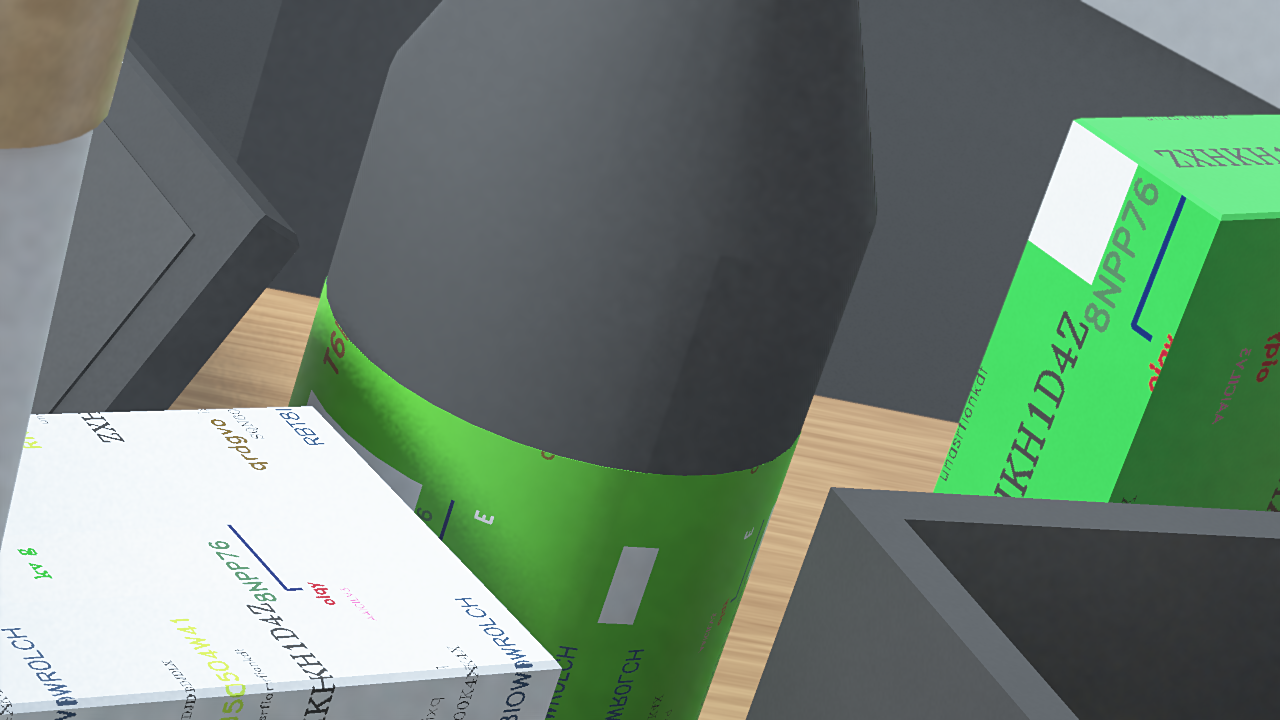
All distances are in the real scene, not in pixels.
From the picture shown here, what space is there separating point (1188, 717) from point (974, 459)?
0.141m

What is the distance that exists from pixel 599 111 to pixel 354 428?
6.4 cm

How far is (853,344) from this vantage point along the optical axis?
3.136 metres

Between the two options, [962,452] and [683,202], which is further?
[962,452]

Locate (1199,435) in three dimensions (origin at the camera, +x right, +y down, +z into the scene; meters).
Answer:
(0.099, 0.013, 0.692)

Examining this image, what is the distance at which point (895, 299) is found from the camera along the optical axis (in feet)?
10.656

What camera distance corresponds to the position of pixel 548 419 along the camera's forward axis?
1.837ft

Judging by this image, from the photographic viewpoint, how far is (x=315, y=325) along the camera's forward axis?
59.1cm

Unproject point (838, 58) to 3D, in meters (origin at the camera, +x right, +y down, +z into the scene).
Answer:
(0.029, -0.043, 0.561)

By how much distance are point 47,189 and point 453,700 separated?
20.7 centimetres

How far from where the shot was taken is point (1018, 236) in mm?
3467

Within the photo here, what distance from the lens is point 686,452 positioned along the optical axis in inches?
22.31

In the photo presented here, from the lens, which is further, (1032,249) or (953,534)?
(1032,249)

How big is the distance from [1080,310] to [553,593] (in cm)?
15.3

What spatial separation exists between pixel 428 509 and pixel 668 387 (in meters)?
0.040

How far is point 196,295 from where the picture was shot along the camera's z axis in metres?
0.520

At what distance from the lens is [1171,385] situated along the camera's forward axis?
679mm

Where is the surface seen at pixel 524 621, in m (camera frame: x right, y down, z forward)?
(-0.017, 0.038, 0.573)

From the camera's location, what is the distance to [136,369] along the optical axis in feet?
1.710
